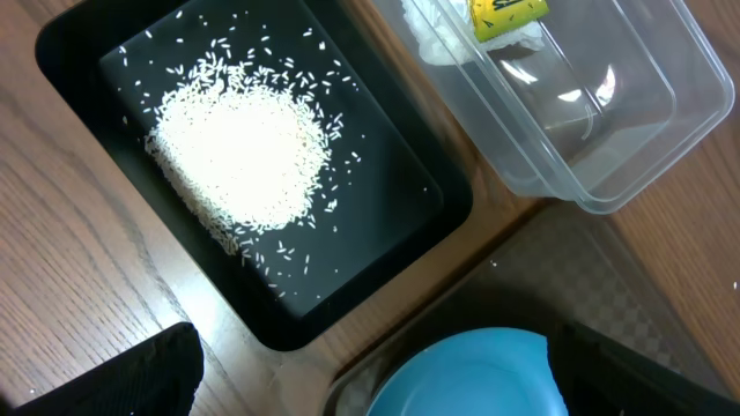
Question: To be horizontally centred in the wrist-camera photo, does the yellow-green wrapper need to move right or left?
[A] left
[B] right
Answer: A

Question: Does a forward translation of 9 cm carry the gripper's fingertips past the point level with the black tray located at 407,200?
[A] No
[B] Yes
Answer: A

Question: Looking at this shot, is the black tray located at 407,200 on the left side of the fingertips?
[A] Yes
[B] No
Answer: B

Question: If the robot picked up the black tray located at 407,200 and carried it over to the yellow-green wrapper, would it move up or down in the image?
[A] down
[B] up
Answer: B

